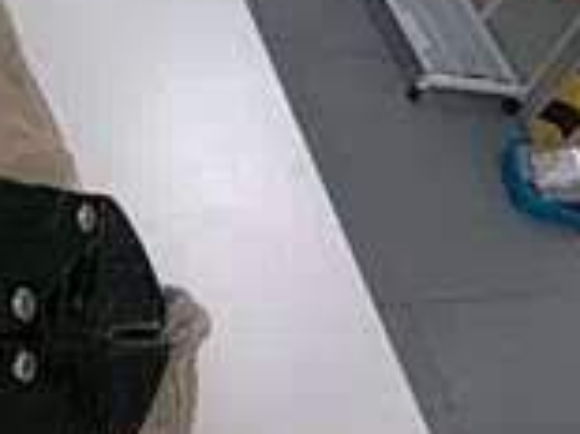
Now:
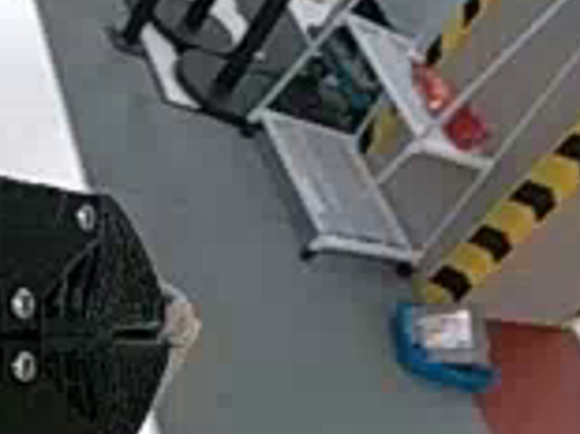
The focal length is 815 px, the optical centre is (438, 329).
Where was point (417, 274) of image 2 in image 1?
[524, 110]
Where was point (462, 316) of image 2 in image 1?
[573, 152]
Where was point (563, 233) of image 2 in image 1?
out of view
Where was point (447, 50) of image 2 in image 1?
out of view
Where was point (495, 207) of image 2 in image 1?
out of view
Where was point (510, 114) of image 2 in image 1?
out of view
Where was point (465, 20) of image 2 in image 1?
out of view
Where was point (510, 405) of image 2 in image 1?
out of view
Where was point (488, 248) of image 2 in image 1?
out of view
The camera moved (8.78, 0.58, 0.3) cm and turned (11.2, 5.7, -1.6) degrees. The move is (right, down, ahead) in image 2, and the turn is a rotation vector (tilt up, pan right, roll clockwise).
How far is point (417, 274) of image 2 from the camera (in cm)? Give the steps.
In image 1: (524, 110)
Lens distortion: small
With the camera's turn undone = (524, 110) rotated by (-11.2, -5.7, 1.6) degrees = (445, 276)
Parallax in x = 445 - 417 = 28 px
Pixels from centre = 445 - 438 = 7 px
Depth = (focal length * move right - pixels from centre * move ahead) / parallax = (815 * 8.78 - 7 * 0.3) / 28 = (7155.7 - 2.1) / 28 = 7153.6 / 28 = 255.5 cm
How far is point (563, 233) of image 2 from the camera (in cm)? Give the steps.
In image 1: out of view, so can't triangulate
Depth ≈ 249.1 cm
